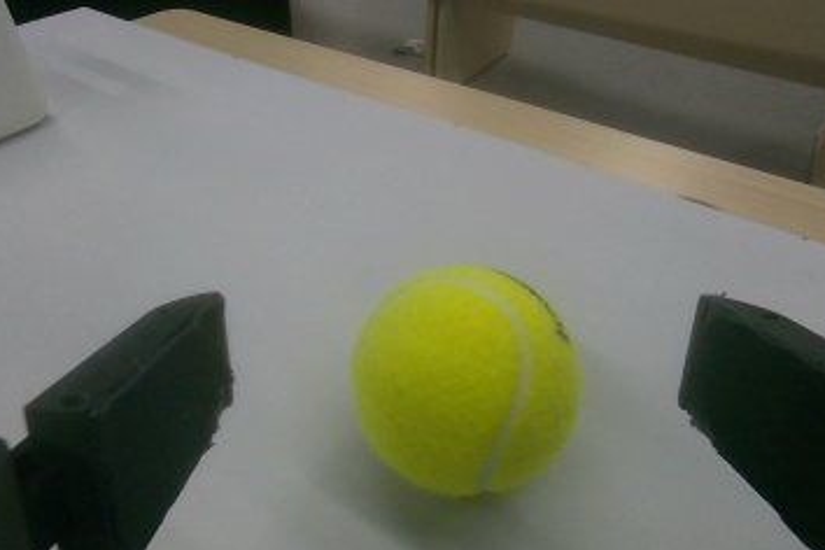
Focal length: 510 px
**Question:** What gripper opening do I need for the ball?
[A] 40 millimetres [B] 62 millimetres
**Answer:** B

